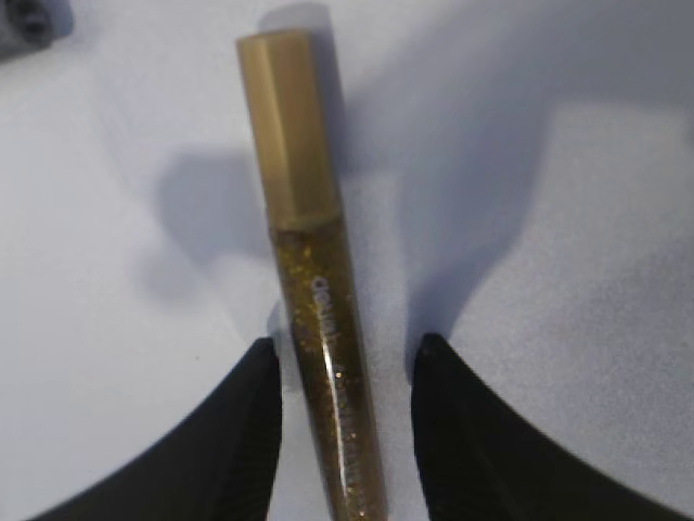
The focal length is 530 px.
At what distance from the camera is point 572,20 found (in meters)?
0.086

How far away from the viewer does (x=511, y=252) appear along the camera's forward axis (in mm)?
105

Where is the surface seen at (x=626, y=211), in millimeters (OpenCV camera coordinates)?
(51, -5, 99)

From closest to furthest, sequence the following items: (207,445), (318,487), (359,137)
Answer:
(207,445) < (359,137) < (318,487)

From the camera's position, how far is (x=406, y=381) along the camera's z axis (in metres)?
0.124

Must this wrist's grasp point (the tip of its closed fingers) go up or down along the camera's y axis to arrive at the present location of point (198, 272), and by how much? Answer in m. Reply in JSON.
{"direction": "up", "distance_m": 0.018}

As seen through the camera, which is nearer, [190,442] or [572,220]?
[190,442]

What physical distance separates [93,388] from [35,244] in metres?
0.041

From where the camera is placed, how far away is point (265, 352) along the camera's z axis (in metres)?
0.106

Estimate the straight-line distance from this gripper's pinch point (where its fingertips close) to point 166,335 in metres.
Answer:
0.042

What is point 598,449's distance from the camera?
0.125m

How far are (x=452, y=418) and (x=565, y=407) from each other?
0.159ft

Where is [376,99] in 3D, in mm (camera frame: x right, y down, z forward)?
(5, -25, 95)

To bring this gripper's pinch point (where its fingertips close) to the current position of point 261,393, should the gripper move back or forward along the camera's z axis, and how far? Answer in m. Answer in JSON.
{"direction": "back", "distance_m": 0.026}

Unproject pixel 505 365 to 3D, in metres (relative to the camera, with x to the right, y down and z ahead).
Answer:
(0.035, 0.027, 0.118)

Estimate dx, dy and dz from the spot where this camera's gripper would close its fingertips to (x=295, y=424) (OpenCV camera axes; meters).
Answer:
(-0.012, 0.021, 0.013)

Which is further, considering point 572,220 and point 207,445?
point 572,220

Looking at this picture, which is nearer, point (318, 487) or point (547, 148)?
point (547, 148)

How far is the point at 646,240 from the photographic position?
3.96 inches

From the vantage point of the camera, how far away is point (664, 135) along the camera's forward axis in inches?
3.61

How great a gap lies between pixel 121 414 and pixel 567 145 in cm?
12.5

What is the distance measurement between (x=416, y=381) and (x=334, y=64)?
0.214 ft

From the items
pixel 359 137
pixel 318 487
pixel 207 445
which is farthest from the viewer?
pixel 318 487

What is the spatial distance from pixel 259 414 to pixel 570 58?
0.080 meters

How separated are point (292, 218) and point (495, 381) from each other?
0.061 meters

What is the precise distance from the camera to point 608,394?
0.387 ft

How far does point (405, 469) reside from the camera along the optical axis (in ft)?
0.448
